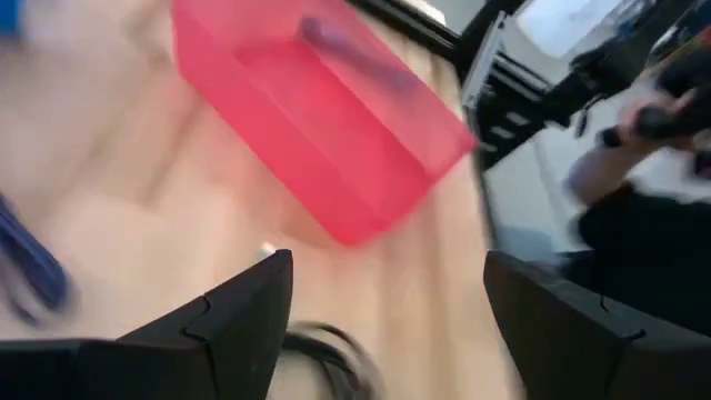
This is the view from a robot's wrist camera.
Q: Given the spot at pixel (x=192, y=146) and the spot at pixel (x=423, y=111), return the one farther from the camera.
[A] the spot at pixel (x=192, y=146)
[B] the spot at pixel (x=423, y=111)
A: B
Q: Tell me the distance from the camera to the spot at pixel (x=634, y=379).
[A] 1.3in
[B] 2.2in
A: B
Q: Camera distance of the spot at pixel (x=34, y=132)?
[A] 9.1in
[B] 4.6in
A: A
